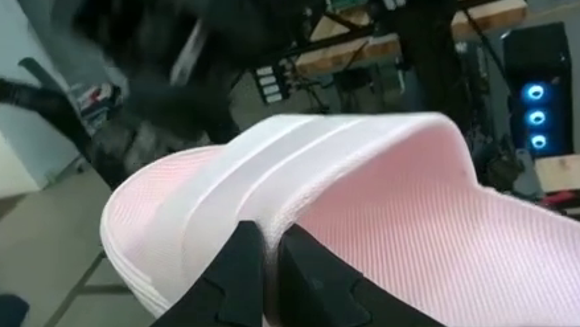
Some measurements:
the surface at x=27, y=193 ↔ the surface at x=108, y=285 distance (meters):
2.12
the surface at x=21, y=314 distance to camera (meters):
1.43
camera-to-surface at x=108, y=285 distance (meters):
2.19
nearer to lens (the surface at x=371, y=179 / the surface at x=27, y=193):
surface at x=371, y=179
the surface at x=432, y=303 depth from viewpoint (meters):
0.15
closer to camera (the surface at x=189, y=103 vs the surface at x=7, y=148):
surface at x=189, y=103
